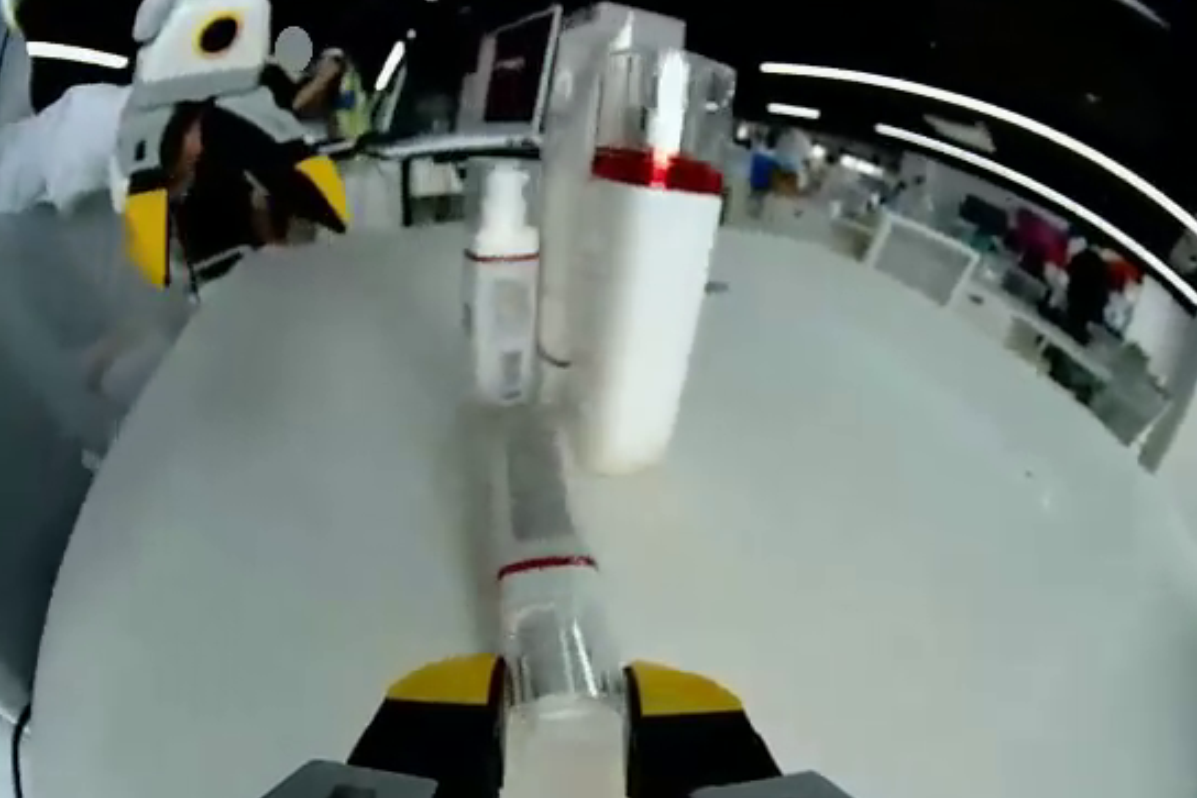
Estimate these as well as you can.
To fit around the smaller white bottle at (502, 260), the fingers should spread 29mm.
